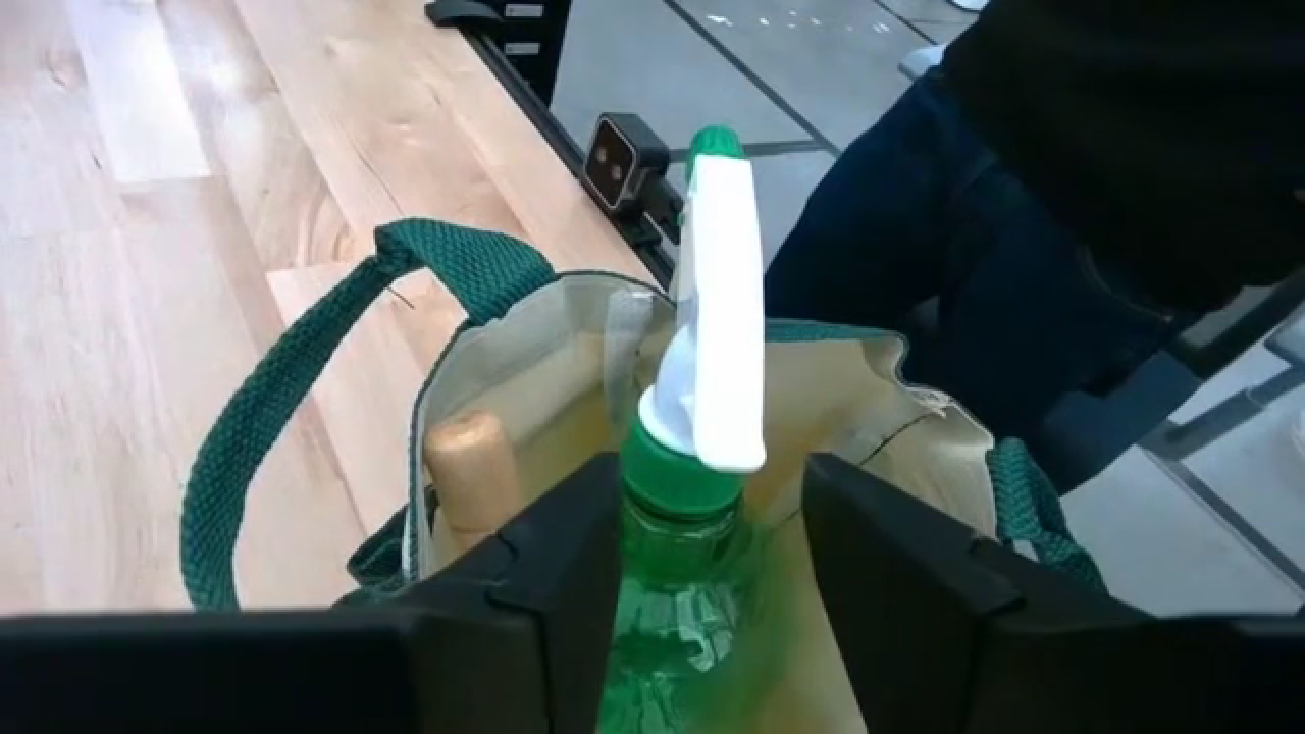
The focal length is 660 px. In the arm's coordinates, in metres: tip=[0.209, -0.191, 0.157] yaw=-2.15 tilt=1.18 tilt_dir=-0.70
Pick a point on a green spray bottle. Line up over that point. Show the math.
Green spray bottle: at (684, 551)
Spot straight below the gripper: (662, 583)
Offset right in the picture ≈ 0.003 m
Offset up in the picture ≈ 0.005 m
Picture right, in the arm's axes = (cos(yaw), sin(yaw)) = (cos(-2.15), sin(-2.15)) = (-0.547, -0.837)
Picture up, in the arm's axes = (-sin(yaw), cos(yaw)) = (0.837, -0.547)
Move = offset right × picture right + offset up × picture up = 0.003 × (-0.547, -0.837) + 0.005 × (0.837, -0.547) = (0.003, -0.005) m
Goal = tip + move = (0.209, -0.191) + (0.003, -0.005) = (0.212, -0.196) m
Length of the move = √(0.003² + (-0.005)²) = 0.006 m
Lined up to begin with (within 0.02 m)? 0.006 < 0.02, so yes
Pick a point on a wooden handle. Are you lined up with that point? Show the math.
Wooden handle: at (474, 467)
Spot straight below the gripper: (662, 583)
Offset right in the picture ≈ -0.041 m
Offset up in the picture ≈ 0.013 m
Picture right, in the arm's axes = (cos(yaw), sin(yaw)) = (cos(-2.15), sin(-2.15)) = (-0.547, -0.837)
Picture up, in the arm's axes = (-sin(yaw), cos(yaw)) = (0.837, -0.547)
Move = offset right × picture right + offset up × picture up = -0.041 × (-0.547, -0.837) + 0.013 × (0.837, -0.547) = (0.033, 0.027) m
Goal = tip + move = (0.209, -0.191) + (0.033, 0.027) = (0.242, -0.164) m
Length of the move = √(0.033² + 0.027²) = 0.043 m
Lined up (within 0.02 m)? 0.043 ≥ 0.02, so no
